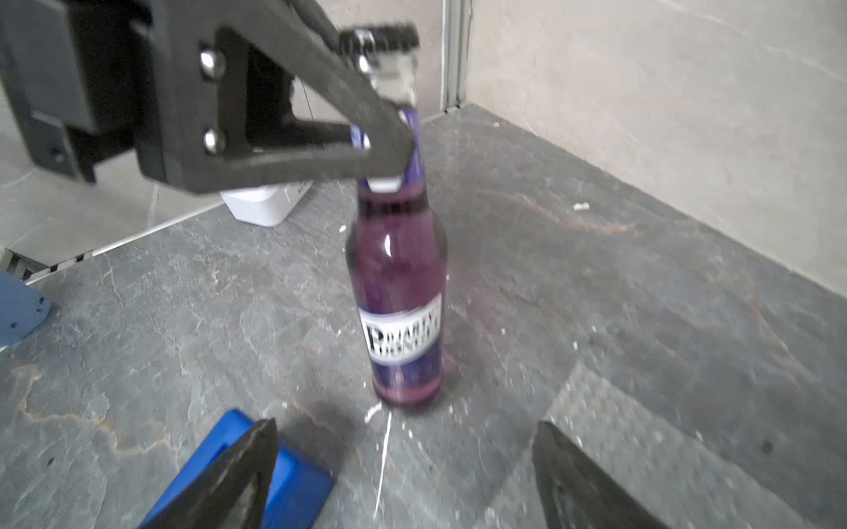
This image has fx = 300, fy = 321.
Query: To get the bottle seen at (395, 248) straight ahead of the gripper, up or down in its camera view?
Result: Up.
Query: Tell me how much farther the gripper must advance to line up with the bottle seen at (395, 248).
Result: 5.1cm.
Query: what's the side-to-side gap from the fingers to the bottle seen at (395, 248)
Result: Left 0.7cm.
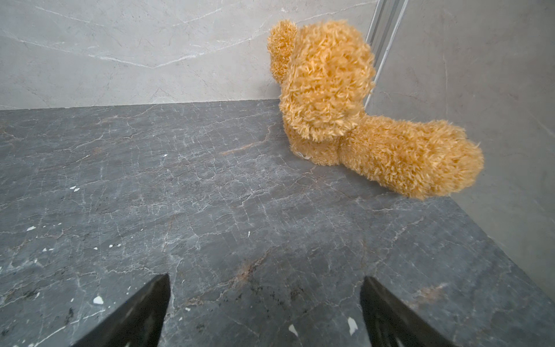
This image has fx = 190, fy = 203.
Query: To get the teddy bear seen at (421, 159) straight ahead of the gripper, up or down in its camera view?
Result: Up.
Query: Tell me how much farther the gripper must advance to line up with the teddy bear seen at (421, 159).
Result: 9.9cm.
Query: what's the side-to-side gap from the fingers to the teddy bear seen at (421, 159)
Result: Right 13.6cm.
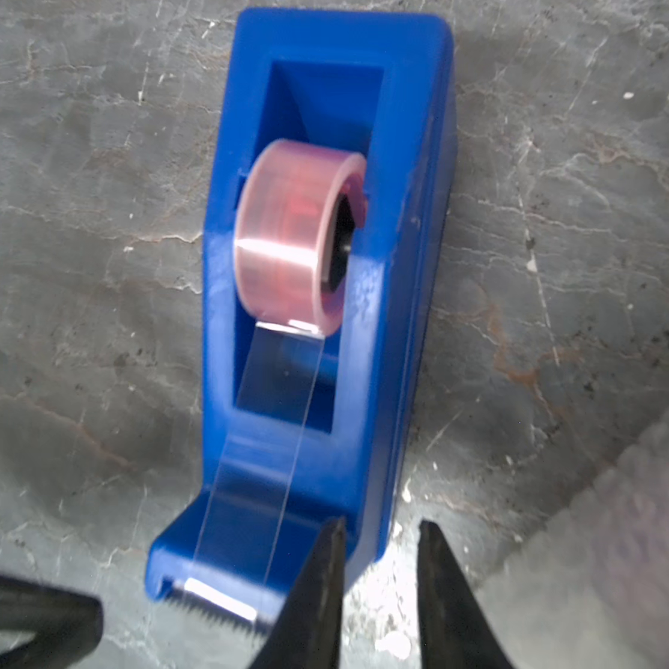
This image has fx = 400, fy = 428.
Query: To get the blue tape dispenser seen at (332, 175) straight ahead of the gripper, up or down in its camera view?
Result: Up.
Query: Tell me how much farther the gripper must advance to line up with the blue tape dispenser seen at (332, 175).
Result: 3.3cm.
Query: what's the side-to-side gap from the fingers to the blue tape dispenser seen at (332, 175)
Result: Left 1.3cm.
